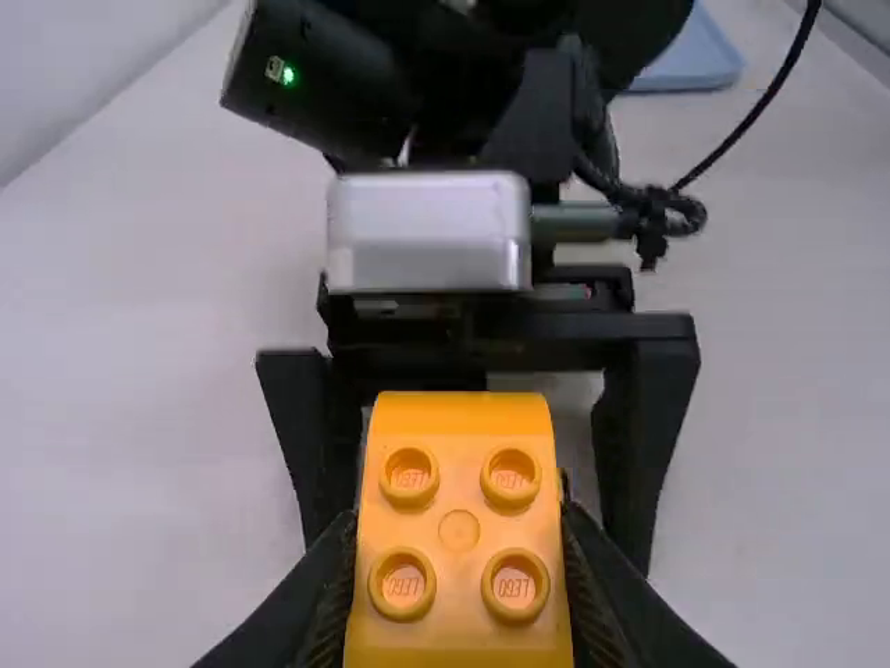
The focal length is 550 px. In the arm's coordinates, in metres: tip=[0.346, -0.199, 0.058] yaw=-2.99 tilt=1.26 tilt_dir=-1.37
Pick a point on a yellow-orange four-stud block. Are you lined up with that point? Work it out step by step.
Yellow-orange four-stud block: pixel (459, 613)
Where the gripper would land if lowered straight down: (459, 536)
Gap right in the image ≈ 0.002 m
Gap up in the image ≈ -0.016 m
Image right, in the arm's axes = (cos(yaw), sin(yaw)) = (cos(-2.99), sin(-2.99)) = (-0.989, -0.151)
Image up, in the arm's axes = (-sin(yaw), cos(yaw)) = (0.151, -0.989)
Move = gap right · image right + gap up · image up = 0.002 · (-0.989, -0.151) + (-0.016) · (0.151, -0.989) = (-0.004, 0.016) m
Target = tip + move = (0.346, -0.199) + (-0.004, 0.016) = (0.342, -0.183) m
Distance to move = √((-0.004)² + 0.016²) = 0.016 m
Lined up (within 0.02 m)? 0.016 < 0.02, so yes
